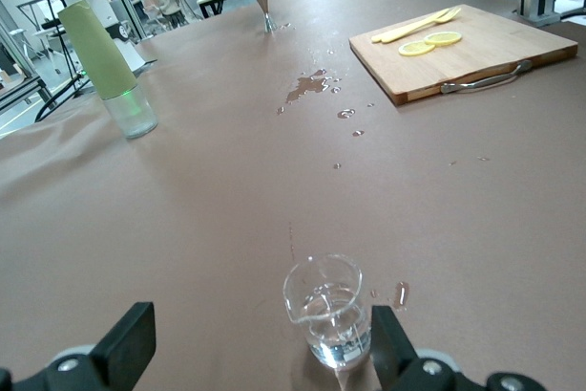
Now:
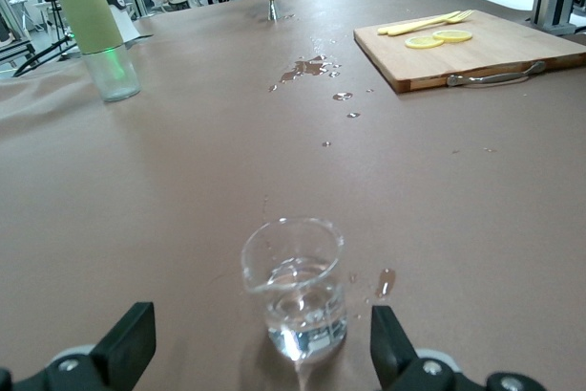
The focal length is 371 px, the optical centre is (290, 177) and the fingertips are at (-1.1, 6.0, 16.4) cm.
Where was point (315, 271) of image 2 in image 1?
[341, 292]
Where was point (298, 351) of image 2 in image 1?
[335, 361]
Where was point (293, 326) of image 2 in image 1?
[329, 342]
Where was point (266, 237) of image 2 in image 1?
[300, 275]
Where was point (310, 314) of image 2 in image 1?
[343, 333]
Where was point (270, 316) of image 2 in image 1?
[310, 335]
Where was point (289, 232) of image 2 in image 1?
[317, 267]
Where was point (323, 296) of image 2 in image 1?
[350, 314]
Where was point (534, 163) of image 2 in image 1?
[524, 169]
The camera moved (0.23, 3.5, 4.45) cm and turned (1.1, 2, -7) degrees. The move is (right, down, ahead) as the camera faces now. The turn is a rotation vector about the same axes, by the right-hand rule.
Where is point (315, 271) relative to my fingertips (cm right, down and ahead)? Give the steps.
Match in image 1: (341, 292)
Lens distortion: small
Corrected for the turn = (341, 292) rotated by (-1.1, -2, 7) degrees = (313, 304)
Disparity in y = 304 - 271 = 33 px
Pixels from centre = 304 - 177 = 127 px
Depth = (focal length × move down - pixels from centre × move ahead) / disparity = (371 × 3.5 - 127 × 4.45) / 33 = (1298.5 - 565.15) / 33 = 733.35 / 33 = 22.2 cm
Right of the camera = (x - centre x) × depth / focal length = (315 - 290) × 22.2 / 371 = 1.5 cm
Down from the camera = (y - centre y) × depth / focal length = (271 - 177) × 22.2 / 371 = 5.6 cm
Offset = (right, down, depth) - fingertips = (1.5, 5.6, 22.2) - (-1.1, 6.0, 16.4) = (2.6, -0.4, 5.8) cm
If I closed now, would that point be between the fingertips? no
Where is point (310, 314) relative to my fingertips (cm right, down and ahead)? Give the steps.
Match in image 1: (343, 333)
Lens distortion: small
Corrected for the turn = (343, 333) rotated by (-1.1, -2, 7) degrees = (310, 345)
Disparity in y = 345 - 314 = 31 px
Pixels from centre = 345 - 177 = 168 px
Depth = (focal length × move down - pixels from centre × move ahead) / disparity = (371 × 3.5 - 168 × 4.45) / 31 = (1298.5 - 747.6) / 31 = 550.9 / 31 = 17.8 cm
Right of the camera = (x - centre x) × depth / focal length = (310 - 290) × 17.8 / 371 = 1.0 cm
Down from the camera = (y - centre y) × depth / focal length = (314 - 177) × 17.8 / 371 = 6.6 cm
Offset = (right, down, depth) - fingertips = (1.0, 6.6, 17.8) - (-1.1, 6.0, 16.4) = (2.1, 0.6, 1.4) cm
If I closed now, would that point be between the fingertips? maybe
